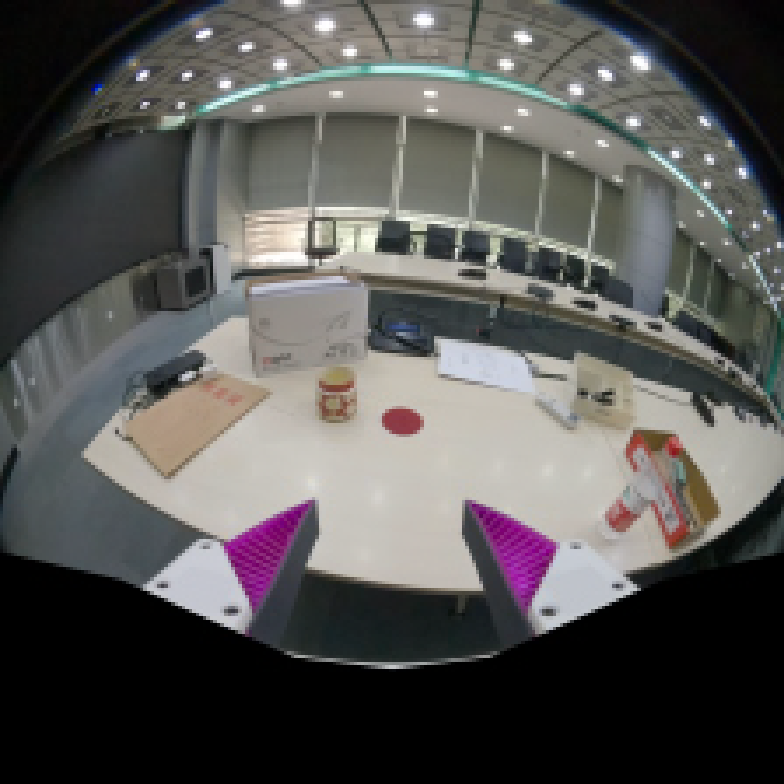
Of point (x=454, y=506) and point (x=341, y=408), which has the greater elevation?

point (x=341, y=408)

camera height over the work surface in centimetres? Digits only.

42.4

